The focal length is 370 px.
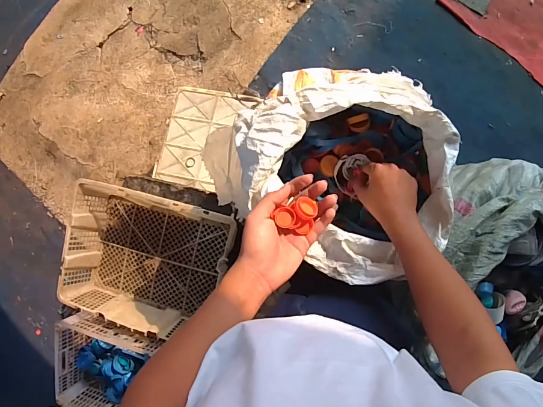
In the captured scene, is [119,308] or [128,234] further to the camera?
[128,234]

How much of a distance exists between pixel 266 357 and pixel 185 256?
0.745 m

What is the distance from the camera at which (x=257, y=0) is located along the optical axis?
58.91 inches

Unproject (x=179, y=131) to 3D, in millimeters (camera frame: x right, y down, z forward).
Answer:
(-303, -240, 1183)

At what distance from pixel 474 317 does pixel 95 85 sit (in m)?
1.755

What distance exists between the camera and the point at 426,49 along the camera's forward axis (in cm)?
146.4

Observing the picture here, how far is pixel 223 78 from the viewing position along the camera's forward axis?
4.910 ft

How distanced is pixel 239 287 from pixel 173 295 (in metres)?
0.673

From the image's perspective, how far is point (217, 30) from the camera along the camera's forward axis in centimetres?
151.0

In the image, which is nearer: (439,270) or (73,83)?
(439,270)

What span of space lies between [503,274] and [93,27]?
6.392 feet

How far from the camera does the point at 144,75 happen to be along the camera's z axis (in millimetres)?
1562

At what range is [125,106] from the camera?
1.536 m

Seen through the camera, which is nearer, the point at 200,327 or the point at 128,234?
the point at 200,327

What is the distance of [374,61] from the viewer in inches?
58.60

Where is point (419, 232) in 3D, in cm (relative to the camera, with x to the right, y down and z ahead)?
(21.1, 3.9, 49.6)

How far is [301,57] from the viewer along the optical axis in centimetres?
150.4

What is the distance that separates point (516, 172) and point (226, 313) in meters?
0.706

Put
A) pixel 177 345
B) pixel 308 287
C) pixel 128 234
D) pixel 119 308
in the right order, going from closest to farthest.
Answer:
pixel 177 345 < pixel 308 287 < pixel 119 308 < pixel 128 234

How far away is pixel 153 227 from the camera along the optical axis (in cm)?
104.7

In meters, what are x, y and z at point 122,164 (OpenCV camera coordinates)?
(-0.654, -0.179, 1.531)

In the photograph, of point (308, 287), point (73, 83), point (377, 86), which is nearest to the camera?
point (377, 86)

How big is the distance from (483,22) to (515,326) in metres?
1.492
